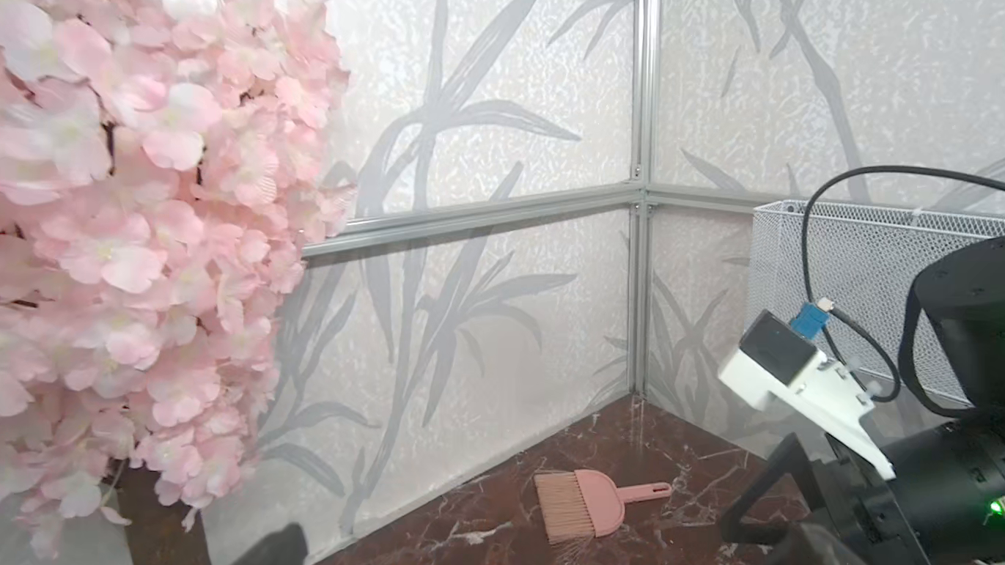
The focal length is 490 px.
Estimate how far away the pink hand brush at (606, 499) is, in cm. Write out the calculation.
Real size ≈ 19.5 cm
Opposite edges: (542, 509), (672, 489)
Size in pixels = √((672 - 542)² + (509 - 489)²) = 132 px
Depth = focal length · real size / size in pixels = 490 · 19.5 / 132 = 72.4 cm
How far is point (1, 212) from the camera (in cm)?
24.0
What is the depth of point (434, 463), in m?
0.769
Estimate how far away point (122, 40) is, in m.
0.227
